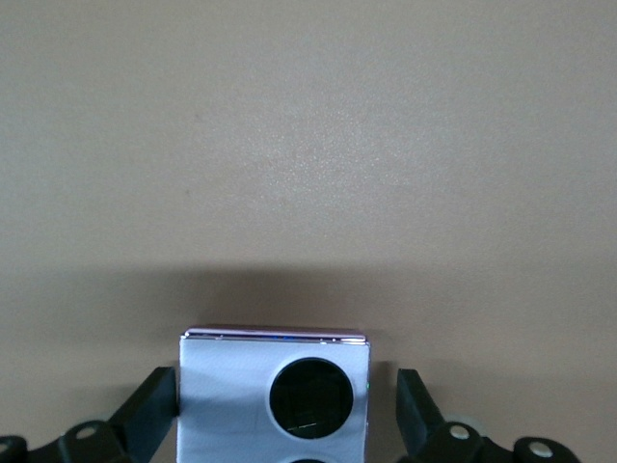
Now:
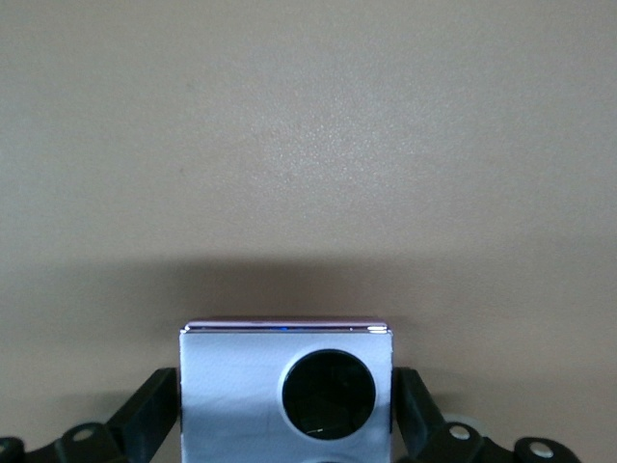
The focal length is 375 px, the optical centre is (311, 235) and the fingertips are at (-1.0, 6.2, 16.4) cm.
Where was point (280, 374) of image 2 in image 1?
[268, 378]
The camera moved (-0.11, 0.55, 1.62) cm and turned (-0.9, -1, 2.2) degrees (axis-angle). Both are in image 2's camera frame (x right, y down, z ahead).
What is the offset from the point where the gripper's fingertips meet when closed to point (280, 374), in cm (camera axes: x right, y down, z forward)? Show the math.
In image 1: (268, 378)
Lens distortion: small
Without the rotation = (268, 378) rotated by (0.9, 1, -2.2) degrees = (280, 372)
Parallax in y = 372 - 374 = -2 px, too small to triangulate
Depth by eye: about 12.8 cm
Right of the camera = (x - centre x) * depth / focal length = (280 - 311) * 12.8 / 375 = -1.1 cm
Down from the camera = (y - centre y) * depth / focal length = (374 - 235) * 12.8 / 375 = 4.7 cm
Offset = (right, down, depth) - fingertips = (-1.1, 4.7, 12.8) - (-1.0, 6.2, 16.4) = (-0.1, -1.5, -3.6) cm
Would the fingertips close on that exact spot? maybe
